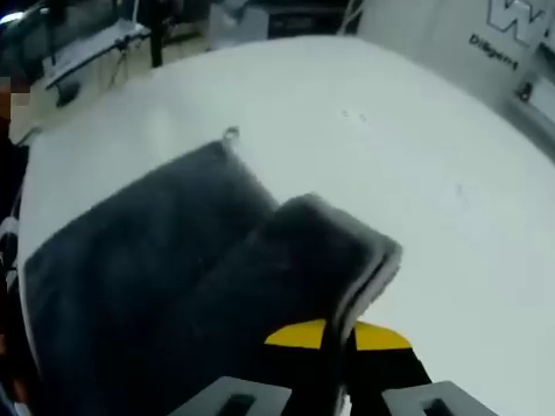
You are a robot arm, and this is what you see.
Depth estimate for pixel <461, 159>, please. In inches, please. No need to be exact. 13
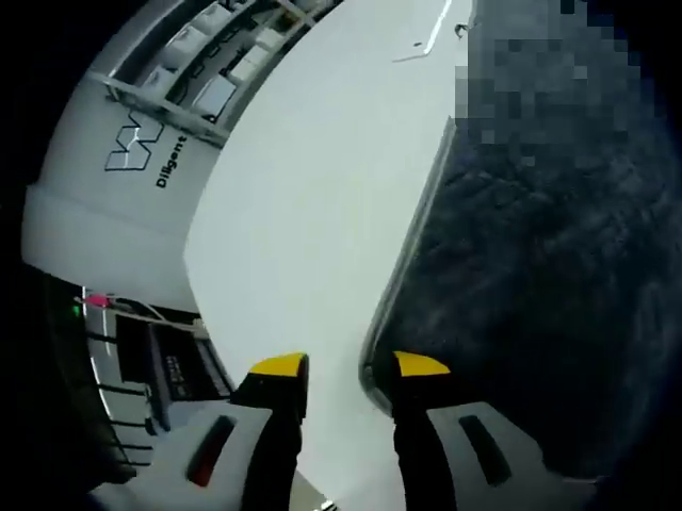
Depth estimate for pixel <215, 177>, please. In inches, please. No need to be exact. 20
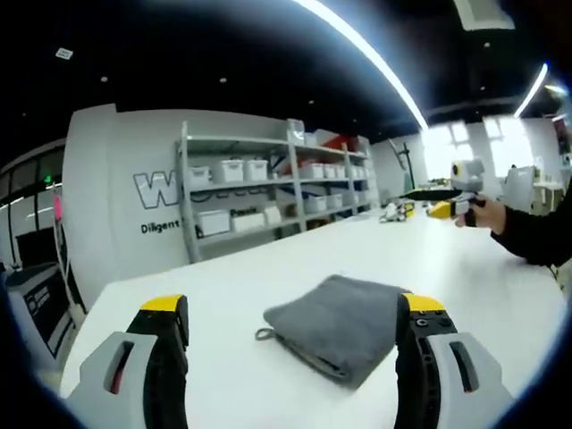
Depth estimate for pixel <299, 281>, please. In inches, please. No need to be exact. 23
